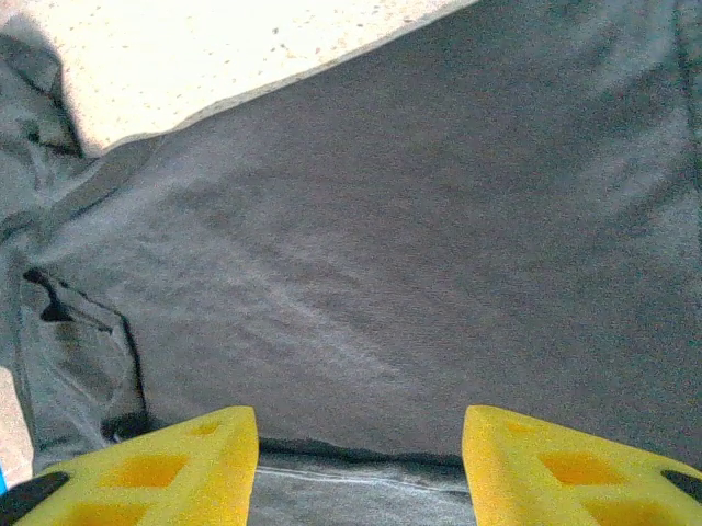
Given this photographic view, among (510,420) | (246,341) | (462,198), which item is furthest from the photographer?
(246,341)

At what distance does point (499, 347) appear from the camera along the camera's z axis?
0.653ft

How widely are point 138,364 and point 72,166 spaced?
171mm

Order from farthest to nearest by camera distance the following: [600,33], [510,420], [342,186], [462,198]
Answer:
[342,186]
[462,198]
[600,33]
[510,420]

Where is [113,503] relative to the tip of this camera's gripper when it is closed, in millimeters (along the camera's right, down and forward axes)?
(-34, -3, -35)

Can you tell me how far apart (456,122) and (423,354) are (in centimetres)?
11.3

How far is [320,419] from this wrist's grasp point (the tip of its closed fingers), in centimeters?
18.3

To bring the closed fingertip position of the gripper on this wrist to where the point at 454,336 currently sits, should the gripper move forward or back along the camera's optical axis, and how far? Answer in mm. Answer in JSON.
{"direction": "forward", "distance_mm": 116}

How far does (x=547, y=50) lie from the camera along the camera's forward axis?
0.165 meters

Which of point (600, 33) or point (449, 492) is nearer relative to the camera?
point (600, 33)

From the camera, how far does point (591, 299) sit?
0.175 m

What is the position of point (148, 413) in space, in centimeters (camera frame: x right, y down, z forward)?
(-17.4, 12.5, 36.4)

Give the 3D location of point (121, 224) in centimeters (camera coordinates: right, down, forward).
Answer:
(-17.9, -3.4, 32.9)

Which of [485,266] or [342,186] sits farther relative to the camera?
[342,186]

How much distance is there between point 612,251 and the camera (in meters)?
0.168

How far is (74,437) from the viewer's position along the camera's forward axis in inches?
17.76

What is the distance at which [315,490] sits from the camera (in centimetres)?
27.9

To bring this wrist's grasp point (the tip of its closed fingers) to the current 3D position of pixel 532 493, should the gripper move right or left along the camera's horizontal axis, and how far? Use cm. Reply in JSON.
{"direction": "right", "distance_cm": 2.4}

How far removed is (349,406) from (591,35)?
0.695ft

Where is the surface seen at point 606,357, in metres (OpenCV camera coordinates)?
(0.105, 0.038, 0.177)

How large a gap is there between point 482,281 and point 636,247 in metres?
0.062

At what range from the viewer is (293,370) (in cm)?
26.8

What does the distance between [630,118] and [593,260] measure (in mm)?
54

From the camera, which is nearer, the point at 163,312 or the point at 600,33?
the point at 600,33

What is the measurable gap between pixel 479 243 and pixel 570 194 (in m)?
0.042

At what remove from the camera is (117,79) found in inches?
11.71

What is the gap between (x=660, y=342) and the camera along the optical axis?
0.166 meters
